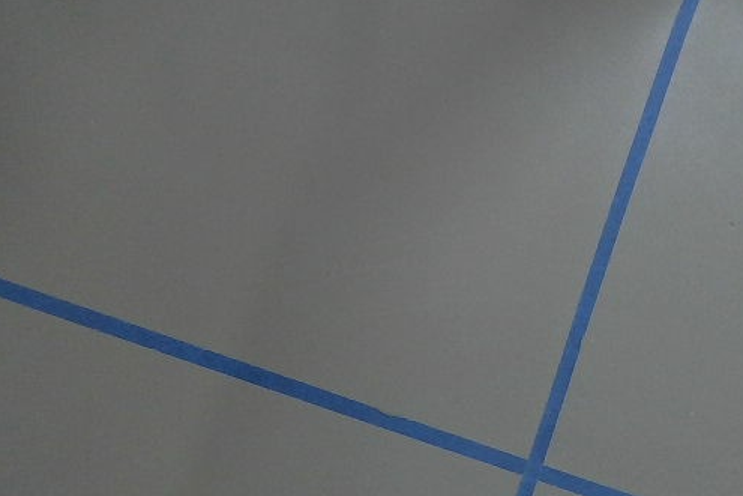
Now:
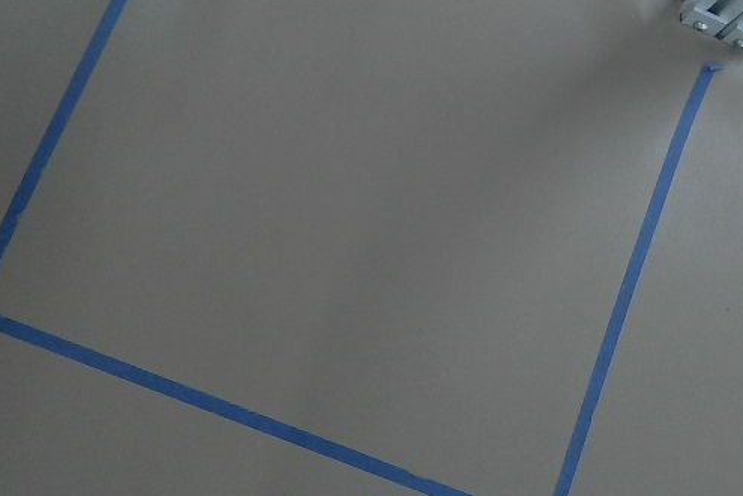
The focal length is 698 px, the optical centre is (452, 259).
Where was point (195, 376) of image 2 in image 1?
[133, 310]
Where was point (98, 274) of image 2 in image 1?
[14, 196]
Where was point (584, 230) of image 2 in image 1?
[571, 137]
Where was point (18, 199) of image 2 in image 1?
out of view
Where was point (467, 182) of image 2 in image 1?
[437, 83]
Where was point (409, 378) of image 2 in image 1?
[375, 306]
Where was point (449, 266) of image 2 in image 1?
[418, 181]
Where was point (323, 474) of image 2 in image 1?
[283, 414]
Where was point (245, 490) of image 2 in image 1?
[196, 434]
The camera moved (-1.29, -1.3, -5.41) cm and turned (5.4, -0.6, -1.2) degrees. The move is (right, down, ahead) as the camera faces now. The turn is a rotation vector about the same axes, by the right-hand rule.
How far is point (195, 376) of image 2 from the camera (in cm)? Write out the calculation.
Same point in image 1: (133, 310)
Lens distortion: small
With the camera's turn undone = (133, 310) rotated by (-5.4, 0.6, 1.2) degrees = (137, 370)
Shift in x = 137 − 195 = -58 px
Pixels from centre = 137 − 452 = -315 px
Depth = (focal length × move right − pixels from centre × move ahead) ÷ shift = (698 × (-1.29) − (-315) × (-5.41)) ÷ (-58) = (-900.42 − 1704.15) ÷ (-58) = -2604.57 ÷ (-58) = 44.9 cm
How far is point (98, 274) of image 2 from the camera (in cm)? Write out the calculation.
Same point in image 1: (14, 196)
Lens distortion: small
With the camera's turn undone = (14, 196) rotated by (-5.4, 0.6, 1.2) degrees = (27, 253)
Shift in x = 27 − 98 = -71 px
Pixels from centre = 27 − 452 = -425 px
Depth = (focal length × move right − pixels from centre × move ahead) ÷ shift = (698 × (-1.29) − (-425) × (-5.41)) ÷ (-71) = (-900.42 − 2299.25) ÷ (-71) = -3199.67 ÷ (-71) = 45.1 cm
